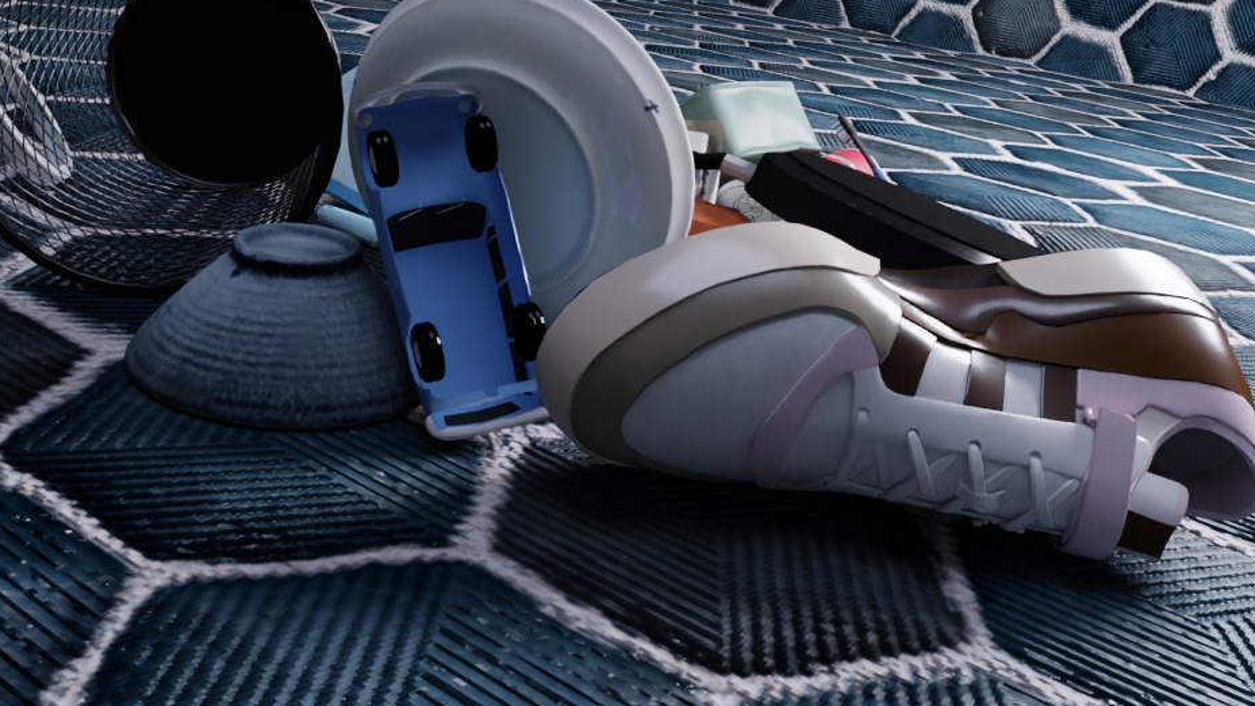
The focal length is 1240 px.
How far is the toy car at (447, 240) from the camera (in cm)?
51.9
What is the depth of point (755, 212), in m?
0.878
